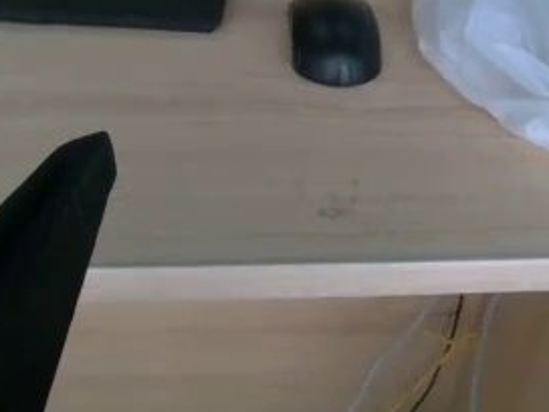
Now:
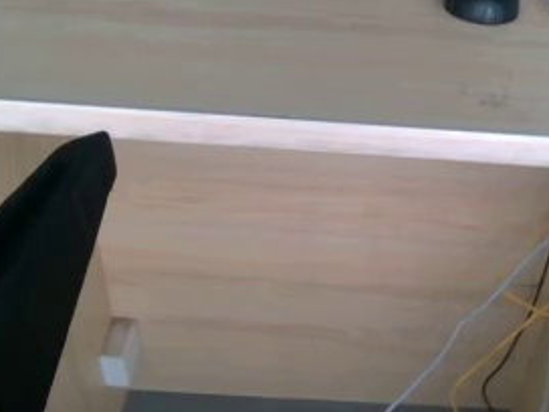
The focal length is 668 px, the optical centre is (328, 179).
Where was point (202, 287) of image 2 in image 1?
[94, 344]
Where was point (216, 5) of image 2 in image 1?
[0, 81]
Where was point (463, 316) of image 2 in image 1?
[380, 348]
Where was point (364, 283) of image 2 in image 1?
[272, 325]
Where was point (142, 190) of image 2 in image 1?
hidden
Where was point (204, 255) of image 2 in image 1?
[92, 311]
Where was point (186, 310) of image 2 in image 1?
[80, 368]
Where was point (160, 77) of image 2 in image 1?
out of view
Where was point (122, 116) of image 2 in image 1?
out of view
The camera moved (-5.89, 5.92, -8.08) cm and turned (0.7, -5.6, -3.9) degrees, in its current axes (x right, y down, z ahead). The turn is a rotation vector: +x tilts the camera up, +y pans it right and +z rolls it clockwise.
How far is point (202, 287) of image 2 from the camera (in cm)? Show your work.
Same point in image 1: (94, 344)
Lens distortion: small
Corrected for the turn = (94, 344) rotated by (-0.7, 5.6, 3.9) degrees = (154, 334)
Parallax in x = 154 - 202 = -48 px
Pixels from centre = 154 - 328 = -174 px
Depth = (focal length · move right - pixels from centre · move ahead) / parallax = (668 · (-5.89) - (-174) · (-8.08)) / (-48) = (-3934.52 - 1405.92) / (-48) = -5340.44 / (-48) = 111.3 cm
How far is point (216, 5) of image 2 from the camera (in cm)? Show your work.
Same point in image 1: (0, 81)
Lens distortion: small
Corrected for the turn = (0, 81) rotated by (-0.7, 5.6, 3.9) degrees = (85, 74)
Parallax in x = 85 - 216 = -131 px
Pixels from centre = 85 - 328 = -243 px
Depth = (focal length · move right - pixels from centre · move ahead) / parallax = (668 · (-5.89) - (-243) · (-8.08)) / (-131) = (-3934.52 - 1963.44) / (-131) = -5897.96 / (-131) = 45.0 cm
